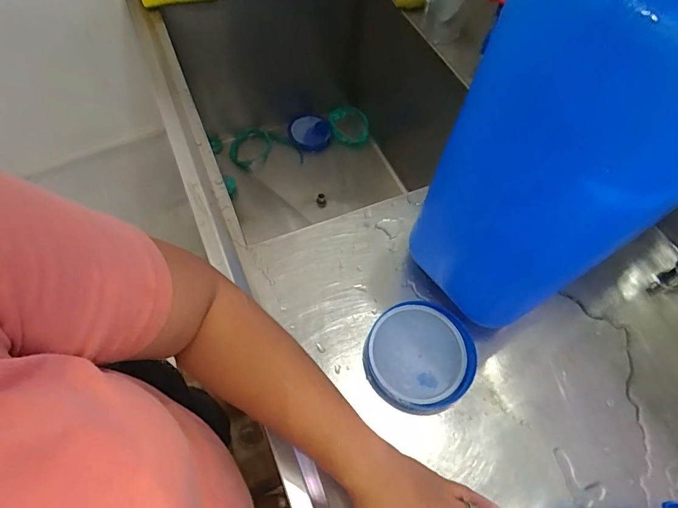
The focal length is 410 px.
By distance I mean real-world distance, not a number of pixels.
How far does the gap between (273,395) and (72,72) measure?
1053 mm

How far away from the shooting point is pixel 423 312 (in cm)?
49.7

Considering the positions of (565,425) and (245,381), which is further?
(565,425)

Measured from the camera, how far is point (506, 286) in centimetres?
43.5

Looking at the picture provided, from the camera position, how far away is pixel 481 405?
464 millimetres

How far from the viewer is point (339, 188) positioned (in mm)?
1056

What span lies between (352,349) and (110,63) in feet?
2.85

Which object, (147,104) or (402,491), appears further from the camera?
(147,104)

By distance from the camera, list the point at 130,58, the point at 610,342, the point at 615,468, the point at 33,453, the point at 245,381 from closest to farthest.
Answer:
the point at 33,453, the point at 245,381, the point at 615,468, the point at 610,342, the point at 130,58

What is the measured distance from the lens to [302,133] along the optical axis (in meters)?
1.16

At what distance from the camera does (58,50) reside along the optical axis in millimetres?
989

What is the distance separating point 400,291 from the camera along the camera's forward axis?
533mm

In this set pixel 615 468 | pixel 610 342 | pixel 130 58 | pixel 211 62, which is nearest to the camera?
pixel 615 468

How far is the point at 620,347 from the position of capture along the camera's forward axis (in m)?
0.51

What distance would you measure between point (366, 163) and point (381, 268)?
21.79 inches

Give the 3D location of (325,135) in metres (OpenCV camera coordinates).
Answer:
(-0.038, -0.334, 1.169)

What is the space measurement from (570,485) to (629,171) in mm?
338

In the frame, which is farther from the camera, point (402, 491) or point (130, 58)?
point (130, 58)

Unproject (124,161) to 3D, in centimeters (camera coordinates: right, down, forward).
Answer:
(-59.6, -25.8, 115.3)

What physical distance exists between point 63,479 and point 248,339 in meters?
0.17

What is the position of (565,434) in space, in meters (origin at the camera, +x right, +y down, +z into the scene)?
(0.246, 0.196, 0.449)

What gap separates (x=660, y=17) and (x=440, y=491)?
366 millimetres

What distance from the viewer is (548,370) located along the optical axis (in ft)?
1.58
